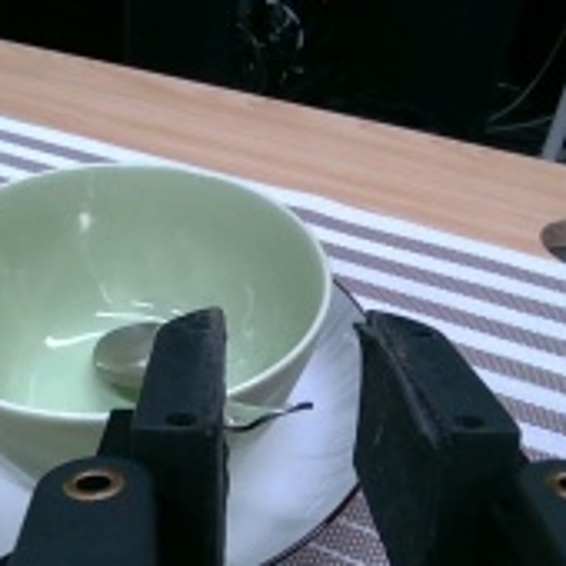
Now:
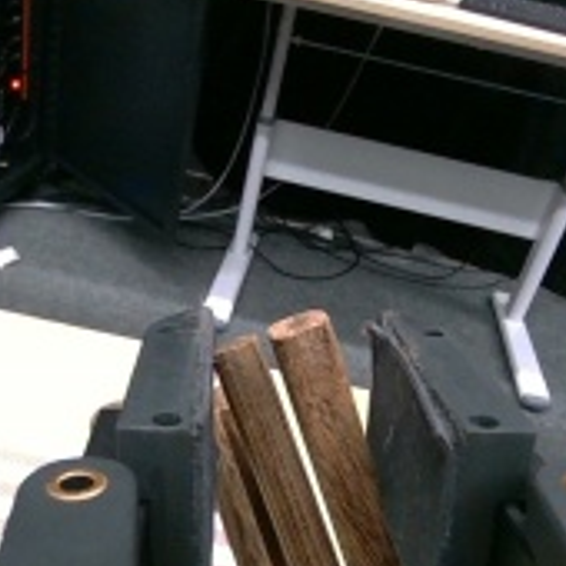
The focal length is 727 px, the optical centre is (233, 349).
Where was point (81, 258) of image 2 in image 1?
hidden
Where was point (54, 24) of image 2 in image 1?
out of view
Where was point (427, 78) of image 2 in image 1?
out of view
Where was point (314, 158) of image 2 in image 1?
out of view
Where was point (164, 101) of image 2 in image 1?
out of view
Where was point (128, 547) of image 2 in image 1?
on the gripper
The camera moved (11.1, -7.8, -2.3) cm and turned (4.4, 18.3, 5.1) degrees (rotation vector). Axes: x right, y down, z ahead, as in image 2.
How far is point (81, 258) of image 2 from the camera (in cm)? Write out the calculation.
In image 1: hidden, so can't triangulate
Estimated depth ≈ 180.6 cm
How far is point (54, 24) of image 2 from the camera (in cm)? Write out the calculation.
In image 1: out of view, so can't triangulate
Estimated depth ≈ 181.5 cm
